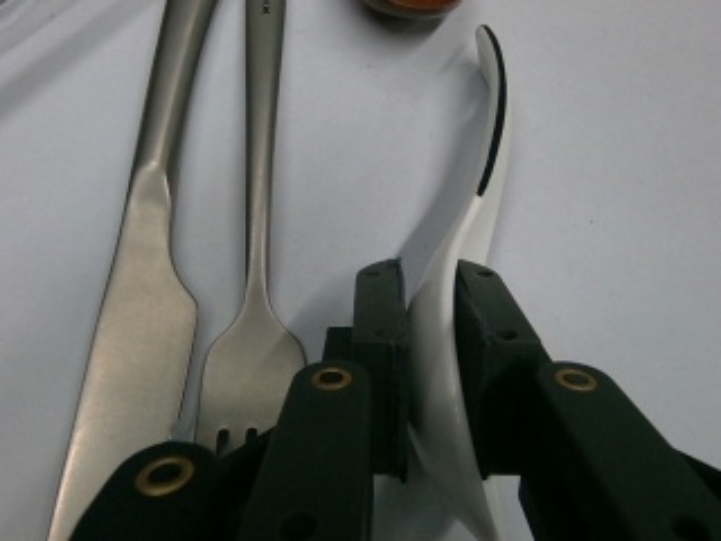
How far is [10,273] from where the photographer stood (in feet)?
0.384

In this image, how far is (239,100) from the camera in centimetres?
14.2

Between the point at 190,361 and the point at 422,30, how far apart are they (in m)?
0.124

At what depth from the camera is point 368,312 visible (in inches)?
3.33

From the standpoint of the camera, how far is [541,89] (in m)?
0.154

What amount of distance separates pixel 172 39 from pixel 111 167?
0.137 ft

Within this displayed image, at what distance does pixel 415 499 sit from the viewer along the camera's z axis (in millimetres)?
88

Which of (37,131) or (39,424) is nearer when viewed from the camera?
(39,424)

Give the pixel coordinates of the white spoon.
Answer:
(467, 260)

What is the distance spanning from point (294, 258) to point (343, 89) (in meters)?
0.057

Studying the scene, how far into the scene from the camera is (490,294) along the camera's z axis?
0.088 meters

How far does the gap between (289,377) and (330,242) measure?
3.6 centimetres

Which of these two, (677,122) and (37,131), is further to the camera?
(677,122)

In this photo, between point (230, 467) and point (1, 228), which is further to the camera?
point (1, 228)

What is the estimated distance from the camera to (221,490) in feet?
0.191

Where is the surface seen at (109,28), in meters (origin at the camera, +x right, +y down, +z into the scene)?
(-0.075, -0.072, 0.148)

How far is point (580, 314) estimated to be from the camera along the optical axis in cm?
12.5

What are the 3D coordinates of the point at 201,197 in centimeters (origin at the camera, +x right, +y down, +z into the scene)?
(-4.1, -1.9, 12.9)
